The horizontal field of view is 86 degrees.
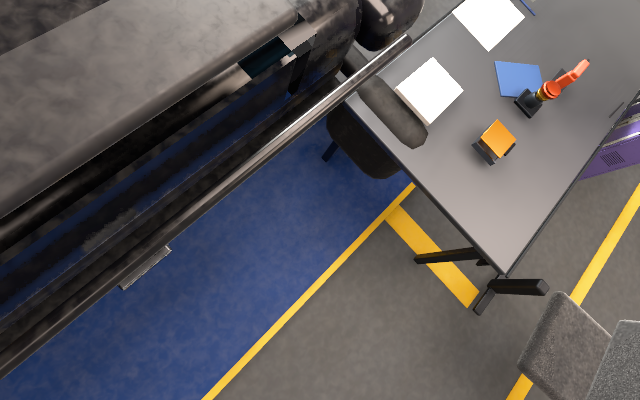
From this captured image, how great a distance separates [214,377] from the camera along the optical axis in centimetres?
177.2

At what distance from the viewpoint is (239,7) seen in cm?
79.2

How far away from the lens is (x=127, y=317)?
1.738m

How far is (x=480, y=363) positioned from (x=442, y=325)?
1.134 ft

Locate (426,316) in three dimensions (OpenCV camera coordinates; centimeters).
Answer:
(67.4, 73.7, 216.4)

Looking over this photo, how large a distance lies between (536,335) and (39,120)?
2133 millimetres

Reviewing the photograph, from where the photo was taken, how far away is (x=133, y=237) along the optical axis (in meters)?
1.576

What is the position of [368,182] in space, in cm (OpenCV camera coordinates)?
(31.7, -11.4, 223.5)

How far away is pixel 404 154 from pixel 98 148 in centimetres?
117.3

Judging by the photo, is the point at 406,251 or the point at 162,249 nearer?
the point at 162,249

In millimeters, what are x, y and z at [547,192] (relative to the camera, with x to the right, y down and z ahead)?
(1105, -36, 1661)

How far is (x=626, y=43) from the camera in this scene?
2064 mm

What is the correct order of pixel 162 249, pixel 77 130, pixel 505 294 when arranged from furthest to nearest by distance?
1. pixel 505 294
2. pixel 162 249
3. pixel 77 130

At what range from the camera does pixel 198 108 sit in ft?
3.829

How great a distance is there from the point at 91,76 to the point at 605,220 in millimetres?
3406

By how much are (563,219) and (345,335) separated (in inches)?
75.38

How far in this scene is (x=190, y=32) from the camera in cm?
74.9

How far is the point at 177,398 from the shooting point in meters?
1.712

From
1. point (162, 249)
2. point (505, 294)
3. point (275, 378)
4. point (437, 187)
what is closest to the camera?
point (162, 249)

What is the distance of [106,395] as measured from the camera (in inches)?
64.76

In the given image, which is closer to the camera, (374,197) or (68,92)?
(68,92)

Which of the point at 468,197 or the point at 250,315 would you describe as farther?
the point at 250,315

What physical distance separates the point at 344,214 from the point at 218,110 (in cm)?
138.5
